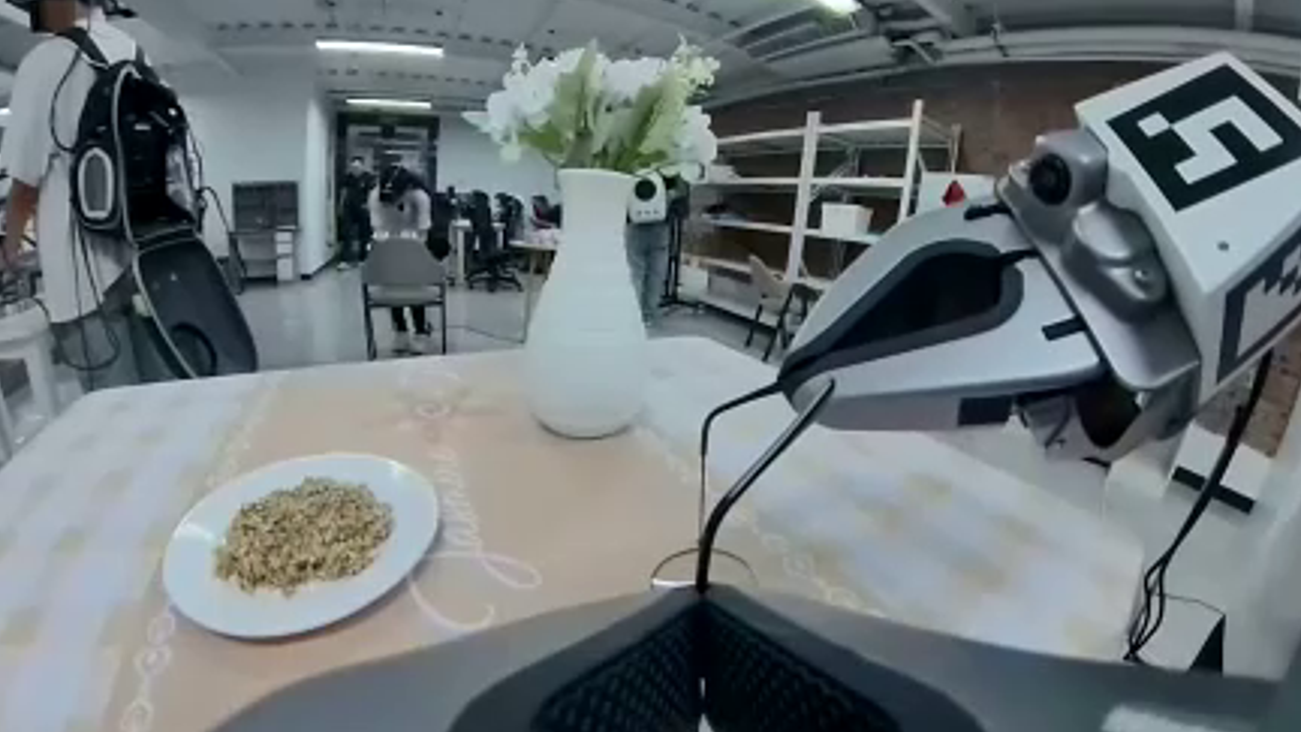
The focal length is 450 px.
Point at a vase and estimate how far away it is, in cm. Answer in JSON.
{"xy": [585, 329], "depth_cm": 32.5}
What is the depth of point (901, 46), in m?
3.093
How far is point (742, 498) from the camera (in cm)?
29.8
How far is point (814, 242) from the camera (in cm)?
401.8
